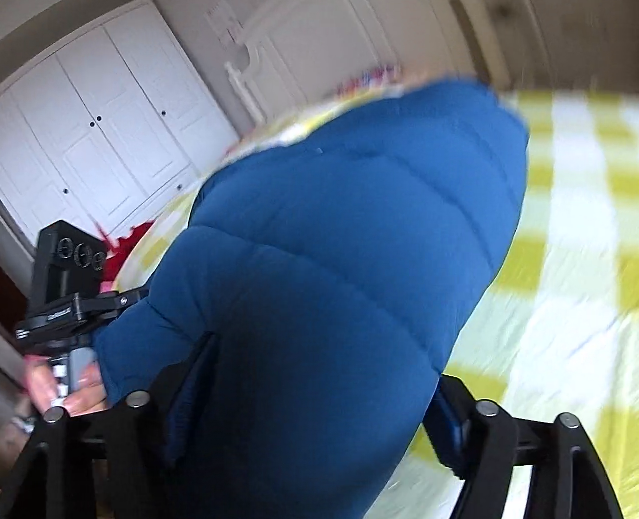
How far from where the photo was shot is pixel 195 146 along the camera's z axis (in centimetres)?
203.8

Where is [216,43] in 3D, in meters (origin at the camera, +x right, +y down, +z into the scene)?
(-0.661, -1.436, 1.605)

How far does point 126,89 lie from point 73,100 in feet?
1.347

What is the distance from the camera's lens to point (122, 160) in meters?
1.731

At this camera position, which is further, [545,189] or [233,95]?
[233,95]

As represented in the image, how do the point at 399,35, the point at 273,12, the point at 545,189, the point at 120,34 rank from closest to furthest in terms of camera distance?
the point at 545,189 < the point at 399,35 < the point at 273,12 < the point at 120,34

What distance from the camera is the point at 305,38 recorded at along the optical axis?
3.997ft

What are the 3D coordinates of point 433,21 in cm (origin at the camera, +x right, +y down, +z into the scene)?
(43.0, -87.4, 83.8)

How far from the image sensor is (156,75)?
172.8cm

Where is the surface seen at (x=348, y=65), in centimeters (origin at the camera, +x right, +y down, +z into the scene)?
(14.0, -88.8, 121.6)

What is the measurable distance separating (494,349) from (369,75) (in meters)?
1.221

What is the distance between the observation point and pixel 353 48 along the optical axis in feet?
3.716

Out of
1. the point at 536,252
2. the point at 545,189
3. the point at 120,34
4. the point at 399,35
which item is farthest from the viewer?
the point at 120,34

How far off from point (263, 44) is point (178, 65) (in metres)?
0.903

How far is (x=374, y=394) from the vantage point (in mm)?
83

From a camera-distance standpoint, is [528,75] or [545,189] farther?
[528,75]

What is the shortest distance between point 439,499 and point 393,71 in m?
1.191

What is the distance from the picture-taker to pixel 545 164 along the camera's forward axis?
0.894ft

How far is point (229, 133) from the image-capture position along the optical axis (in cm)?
217.7

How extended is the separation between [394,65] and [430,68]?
0.163m

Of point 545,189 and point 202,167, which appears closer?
point 545,189

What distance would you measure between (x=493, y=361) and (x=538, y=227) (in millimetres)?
132

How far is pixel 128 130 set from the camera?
1712 mm
